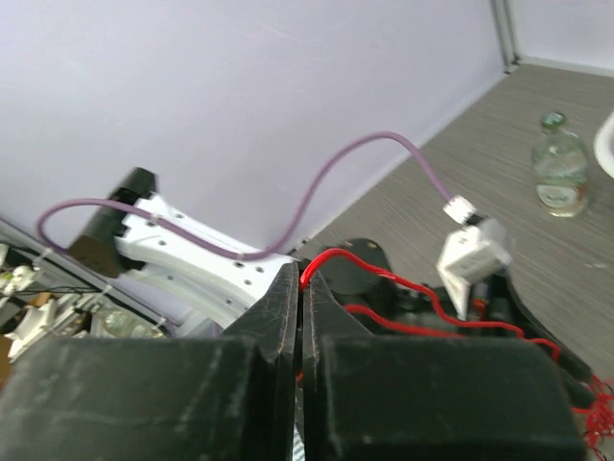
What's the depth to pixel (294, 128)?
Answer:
~761 mm
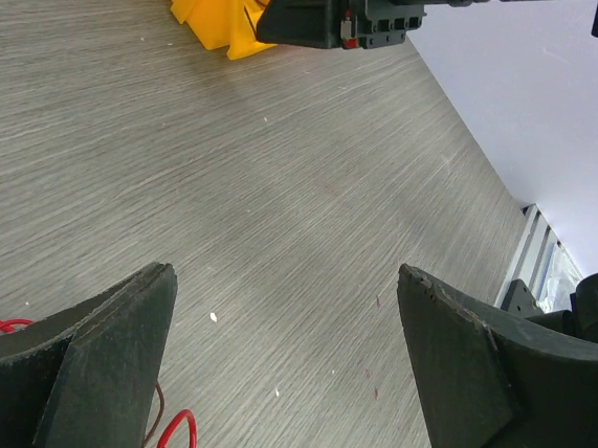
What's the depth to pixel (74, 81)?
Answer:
~246 mm
